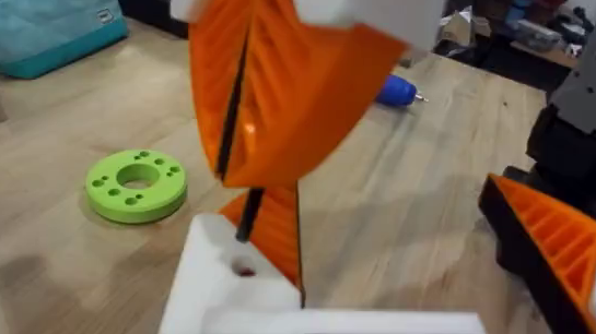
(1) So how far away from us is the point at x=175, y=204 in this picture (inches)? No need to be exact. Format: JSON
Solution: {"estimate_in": 15}
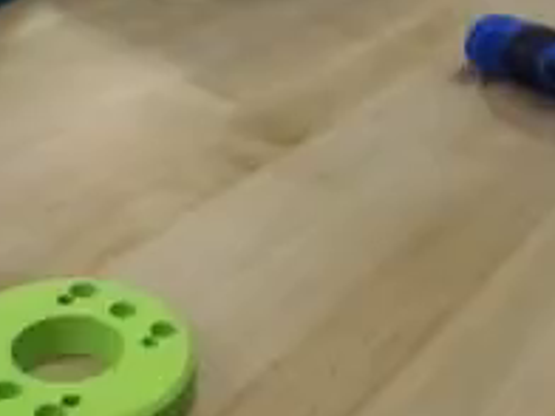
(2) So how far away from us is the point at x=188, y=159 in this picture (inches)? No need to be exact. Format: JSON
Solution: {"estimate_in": 22}
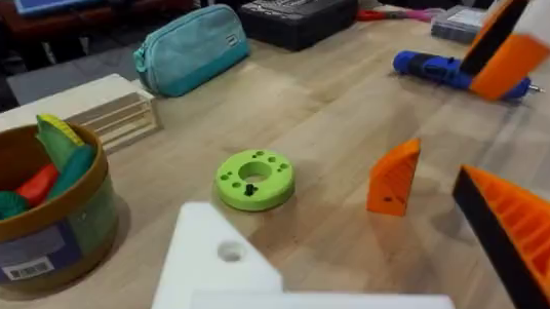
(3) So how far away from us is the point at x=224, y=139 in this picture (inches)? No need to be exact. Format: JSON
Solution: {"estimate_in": 20}
